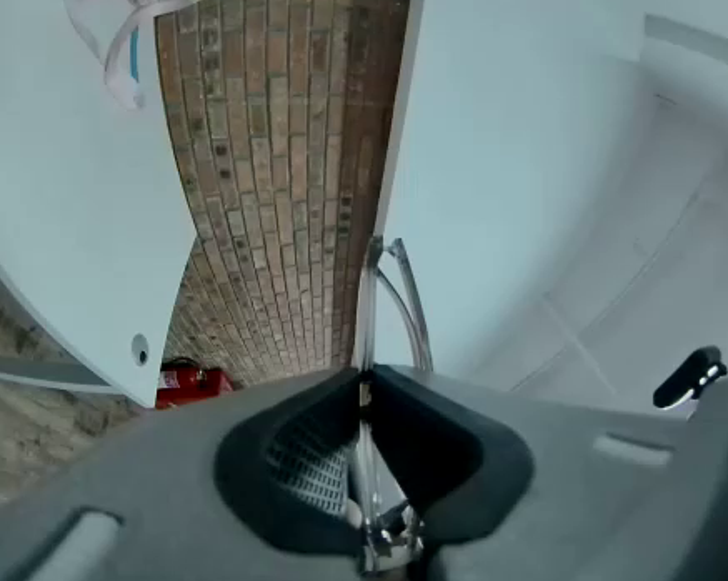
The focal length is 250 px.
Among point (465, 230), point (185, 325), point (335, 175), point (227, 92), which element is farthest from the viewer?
point (185, 325)

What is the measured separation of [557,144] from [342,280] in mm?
1135

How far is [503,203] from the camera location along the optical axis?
930 millimetres

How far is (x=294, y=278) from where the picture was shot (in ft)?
3.67

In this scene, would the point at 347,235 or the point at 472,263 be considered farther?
the point at 472,263

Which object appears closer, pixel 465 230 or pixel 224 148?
pixel 224 148

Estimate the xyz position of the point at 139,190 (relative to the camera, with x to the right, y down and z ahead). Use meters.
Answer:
(-0.502, -0.200, 0.416)

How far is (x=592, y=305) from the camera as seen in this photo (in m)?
1.64

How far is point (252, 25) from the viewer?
0.38 m

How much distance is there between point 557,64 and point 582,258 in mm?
1691

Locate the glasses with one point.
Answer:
(403, 302)

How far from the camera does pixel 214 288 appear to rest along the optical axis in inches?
40.07

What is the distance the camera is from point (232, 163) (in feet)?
2.15

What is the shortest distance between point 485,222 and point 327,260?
0.71 m

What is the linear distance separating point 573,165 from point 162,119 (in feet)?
5.20

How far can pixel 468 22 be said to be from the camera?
1.252ft

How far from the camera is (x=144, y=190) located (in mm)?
436

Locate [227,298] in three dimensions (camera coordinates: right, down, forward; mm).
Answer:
(-630, 53, 1091)
